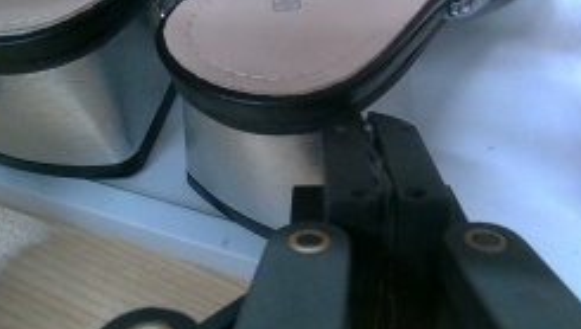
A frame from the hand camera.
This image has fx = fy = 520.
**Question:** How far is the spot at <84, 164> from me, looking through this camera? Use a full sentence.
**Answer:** The estimated depth of the spot at <84, 164> from the camera is 14.8 cm.

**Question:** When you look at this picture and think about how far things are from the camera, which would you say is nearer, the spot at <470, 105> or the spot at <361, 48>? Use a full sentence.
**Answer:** Of the spot at <470, 105> and the spot at <361, 48>, the camera is closer to the spot at <361, 48>.

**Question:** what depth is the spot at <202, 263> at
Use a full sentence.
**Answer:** Relative to the camera, the spot at <202, 263> sits at a depth of 14.5 cm.

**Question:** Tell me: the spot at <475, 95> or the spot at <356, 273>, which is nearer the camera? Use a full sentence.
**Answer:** In the depth comparison of the spot at <475, 95> and the spot at <356, 273>, the closer one is the spot at <356, 273>.

